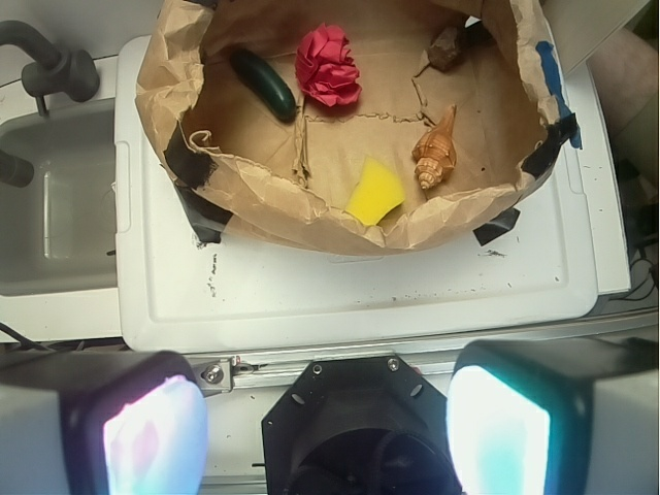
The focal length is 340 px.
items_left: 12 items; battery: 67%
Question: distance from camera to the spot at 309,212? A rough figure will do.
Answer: about 16 cm

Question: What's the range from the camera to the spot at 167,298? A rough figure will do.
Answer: about 29 cm

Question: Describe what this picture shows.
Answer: An open brown paper bag patched with tape sits on a white plastic lid beside a grey sink, holding several small objects including a spiral seashell and a yellow piece, with the gripper's glowing fingers in the foreground.

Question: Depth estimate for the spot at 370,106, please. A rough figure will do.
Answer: about 29 cm

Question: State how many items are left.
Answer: 12 items

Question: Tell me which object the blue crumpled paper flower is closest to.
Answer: The crumpled paper flower is red, not blue, and it is closest to the dark green cucumber-like object.

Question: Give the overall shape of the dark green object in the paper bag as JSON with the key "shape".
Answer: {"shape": "elongated cylinder with rounded ends"}

